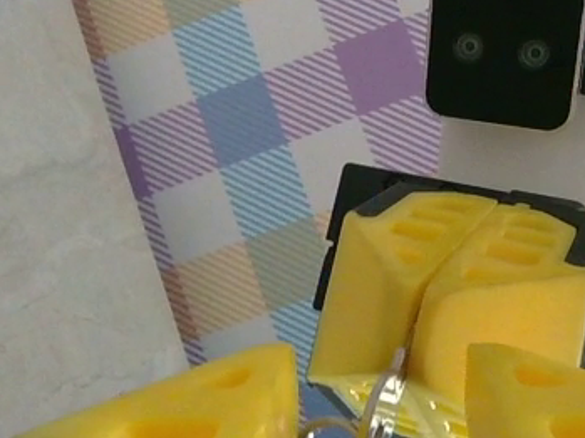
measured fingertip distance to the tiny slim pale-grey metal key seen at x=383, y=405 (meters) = 0.005
